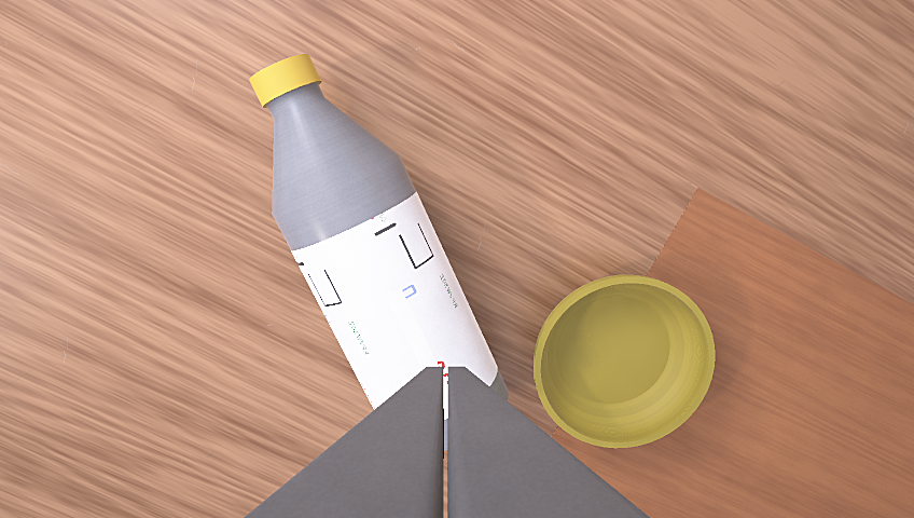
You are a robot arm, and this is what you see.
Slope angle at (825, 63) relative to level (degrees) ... 0
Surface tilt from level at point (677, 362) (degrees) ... 35
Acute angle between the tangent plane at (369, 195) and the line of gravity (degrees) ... 62
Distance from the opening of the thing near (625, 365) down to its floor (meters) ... 0.020
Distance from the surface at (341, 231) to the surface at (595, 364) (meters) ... 0.171
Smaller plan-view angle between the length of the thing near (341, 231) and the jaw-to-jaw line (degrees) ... 66
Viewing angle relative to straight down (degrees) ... 13
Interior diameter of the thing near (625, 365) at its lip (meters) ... 0.092
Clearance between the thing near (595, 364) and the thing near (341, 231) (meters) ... 0.016
